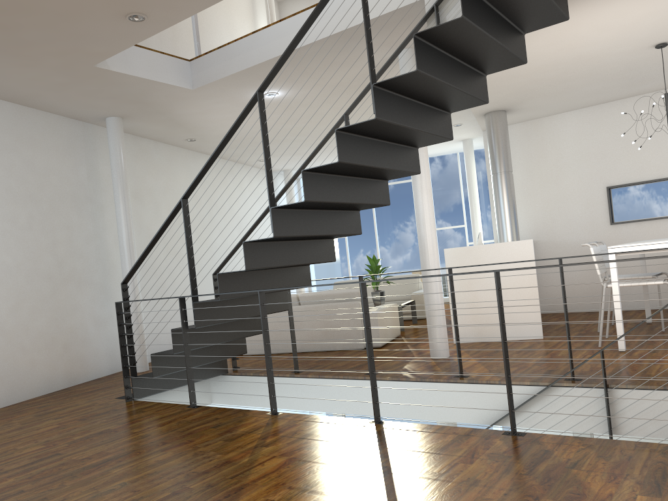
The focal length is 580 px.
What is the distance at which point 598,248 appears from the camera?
450 cm

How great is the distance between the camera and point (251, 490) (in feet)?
7.07

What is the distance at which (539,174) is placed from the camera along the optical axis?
6.53 m

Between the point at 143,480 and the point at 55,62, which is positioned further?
the point at 55,62

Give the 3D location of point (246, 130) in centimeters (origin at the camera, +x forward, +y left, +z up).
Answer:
(647, 98, 151)

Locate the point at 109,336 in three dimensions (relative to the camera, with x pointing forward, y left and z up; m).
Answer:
(5.51, 2.14, -0.67)

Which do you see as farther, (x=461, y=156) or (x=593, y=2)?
(x=461, y=156)

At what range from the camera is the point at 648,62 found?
480 cm

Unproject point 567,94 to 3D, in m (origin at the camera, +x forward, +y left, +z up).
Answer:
(5.56, -2.24, 1.65)

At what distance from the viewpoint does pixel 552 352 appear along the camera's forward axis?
421cm

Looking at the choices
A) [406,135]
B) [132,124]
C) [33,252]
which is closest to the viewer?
[406,135]

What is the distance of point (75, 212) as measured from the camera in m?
5.25

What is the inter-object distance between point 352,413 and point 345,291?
1532 millimetres

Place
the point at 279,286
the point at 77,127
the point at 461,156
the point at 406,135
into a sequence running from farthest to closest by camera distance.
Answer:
the point at 461,156
the point at 77,127
the point at 279,286
the point at 406,135

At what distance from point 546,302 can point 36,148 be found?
17.8ft

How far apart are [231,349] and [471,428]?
7.96 ft

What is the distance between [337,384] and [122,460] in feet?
5.95

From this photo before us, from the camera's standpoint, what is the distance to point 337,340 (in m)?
5.42

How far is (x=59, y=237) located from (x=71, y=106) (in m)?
1.13

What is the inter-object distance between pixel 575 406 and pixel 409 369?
47.9 inches

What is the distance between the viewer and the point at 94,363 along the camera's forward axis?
208 inches

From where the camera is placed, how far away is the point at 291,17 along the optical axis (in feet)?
13.9

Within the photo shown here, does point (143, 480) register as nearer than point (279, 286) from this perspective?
Yes
